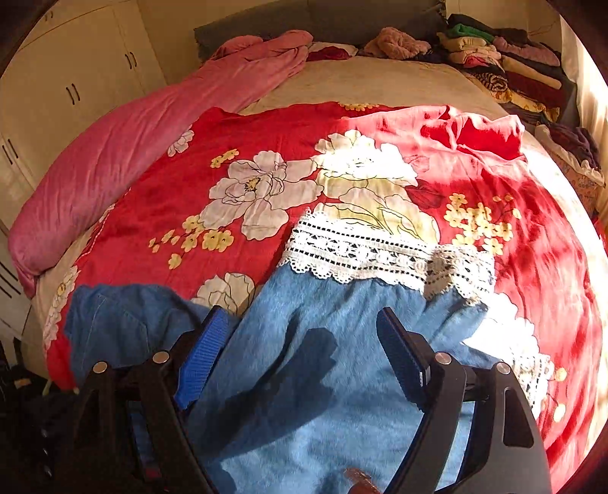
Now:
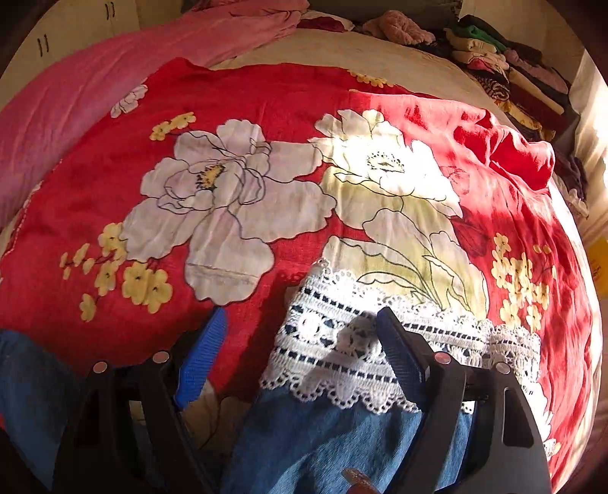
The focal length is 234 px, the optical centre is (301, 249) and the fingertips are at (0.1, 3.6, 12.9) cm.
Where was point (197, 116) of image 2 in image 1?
[239, 151]
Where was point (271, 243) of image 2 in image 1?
[286, 209]
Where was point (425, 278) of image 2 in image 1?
[379, 219]
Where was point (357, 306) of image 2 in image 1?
[329, 228]
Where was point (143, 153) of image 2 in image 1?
[206, 176]
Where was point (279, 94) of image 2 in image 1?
[290, 130]
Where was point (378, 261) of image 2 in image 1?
[346, 212]
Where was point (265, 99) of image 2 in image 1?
[281, 135]
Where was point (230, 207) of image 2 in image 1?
[265, 197]
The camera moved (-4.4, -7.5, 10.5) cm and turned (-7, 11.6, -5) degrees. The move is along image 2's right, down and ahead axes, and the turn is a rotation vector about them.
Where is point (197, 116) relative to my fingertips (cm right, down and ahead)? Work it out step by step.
Match in image 1: (239, 151)
Lens distortion: too large to triangulate
Depth ≈ 18.4 cm
Right of the camera ≈ -10.2 cm
Down from the camera ≈ -13.0 cm
Offset = (right, down, depth) − fingertips = (-10.2, -13.0, 18.4) − (0.1, 3.6, 12.9) = (-10.3, -16.6, 5.5) cm
Between the fingers? no
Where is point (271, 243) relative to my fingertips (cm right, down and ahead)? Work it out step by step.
Match in image 1: (286, 209)
Lens distortion: small
Corrected for the turn = (286, 209) rotated by (7, -11.6, 5) degrees = (241, 173)
Shift in y = 173 − 243 = -70 px
Pixels from centre = 173 − 249 = -76 px
Depth = (focal length × move down − pixels from centre × move ahead) ÷ shift = (234 × (-7.5) − (-76) × 10.5) ÷ (-70) = (-1755 − (-798)) ÷ (-70) = -957 ÷ (-70) = 13.7 cm
Right of the camera = (x − centre x) × depth ÷ focal length = (271 − 301) × 13.7 ÷ 234 = -1.8 cm
Down from the camera = (y − centre y) × depth ÷ focal length = (243 − 249) × 13.7 ÷ 234 = -0.4 cm
Offset = (right, down, depth) − fingertips = (-1.8, -0.4, 13.7) − (0.1, 3.6, 12.9) = (-1.9, -4.0, 0.8) cm
Between the fingers? no
